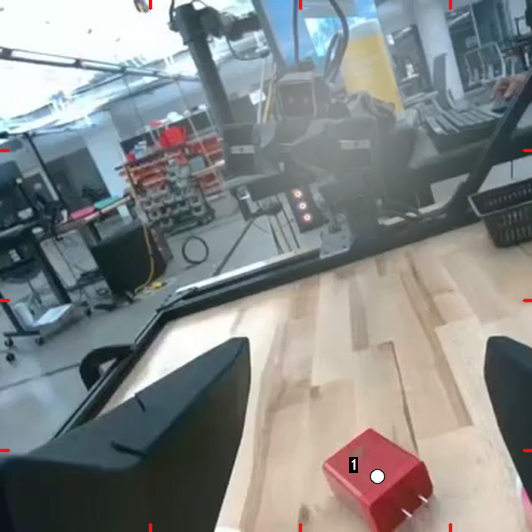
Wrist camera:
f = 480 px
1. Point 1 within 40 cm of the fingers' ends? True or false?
true
